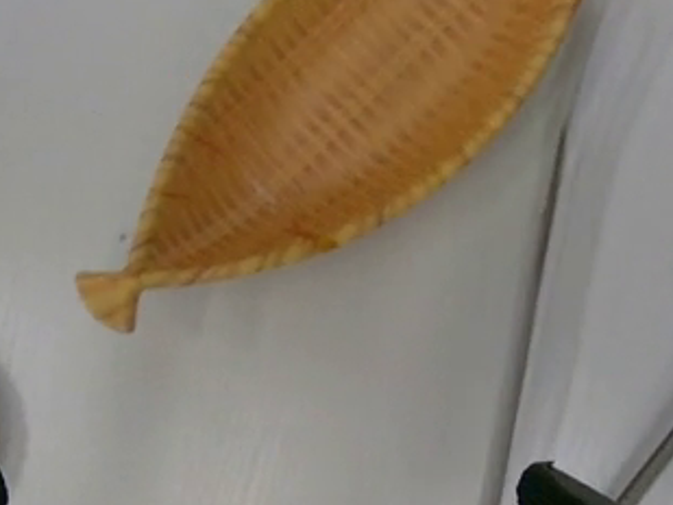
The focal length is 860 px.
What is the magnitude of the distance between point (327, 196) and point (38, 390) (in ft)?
0.52

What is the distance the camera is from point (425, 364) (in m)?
0.36

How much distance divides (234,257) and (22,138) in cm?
13.3

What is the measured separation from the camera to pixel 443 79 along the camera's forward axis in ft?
1.20

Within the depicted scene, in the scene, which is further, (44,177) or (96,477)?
(44,177)

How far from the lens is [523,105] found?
368 mm

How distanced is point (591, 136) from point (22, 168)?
0.820ft

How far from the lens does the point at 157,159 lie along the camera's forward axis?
0.39m

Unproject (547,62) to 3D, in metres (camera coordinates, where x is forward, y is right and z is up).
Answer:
(0.337, 0.078, 0.070)

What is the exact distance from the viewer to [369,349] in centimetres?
36.0

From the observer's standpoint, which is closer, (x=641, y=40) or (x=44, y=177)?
(x=641, y=40)

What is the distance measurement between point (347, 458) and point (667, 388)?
0.429 ft

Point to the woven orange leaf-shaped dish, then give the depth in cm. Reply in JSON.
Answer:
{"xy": [390, 42], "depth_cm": 37.0}

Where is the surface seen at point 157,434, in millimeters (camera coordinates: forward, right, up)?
(365, -78, -80)

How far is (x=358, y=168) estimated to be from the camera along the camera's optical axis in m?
0.36

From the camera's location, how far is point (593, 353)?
348 mm

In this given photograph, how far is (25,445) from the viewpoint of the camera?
37.1 cm
